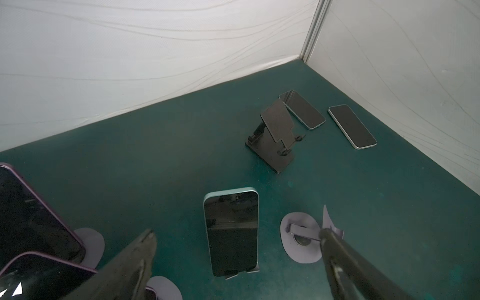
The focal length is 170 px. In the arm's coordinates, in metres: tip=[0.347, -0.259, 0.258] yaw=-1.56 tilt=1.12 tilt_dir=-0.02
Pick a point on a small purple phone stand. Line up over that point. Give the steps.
Small purple phone stand: pixel (90, 236)
Going straight down, the gripper lands at: (226, 267)
Offset right in the image ≈ -0.244 m
Offset up in the image ≈ 0.047 m
Image right, in the arm's axes = (cos(yaw), sin(yaw)) = (cos(-1.56), sin(-1.56)) = (0.011, -1.000)
Image up, in the arm's axes = (-sin(yaw), cos(yaw)) = (1.000, 0.011)
Move = offset right * image right + offset up * image up = -0.244 * (0.011, -1.000) + 0.047 * (1.000, 0.011) = (0.044, 0.245) m
Goal = tip + move = (0.347, -0.259) + (0.044, 0.245) = (0.391, -0.014) m
Distance to move = sqrt(0.044^2 + 0.245^2) = 0.249 m
Lined up before moving (within 0.02 m)? 0.249 >= 0.02, so no
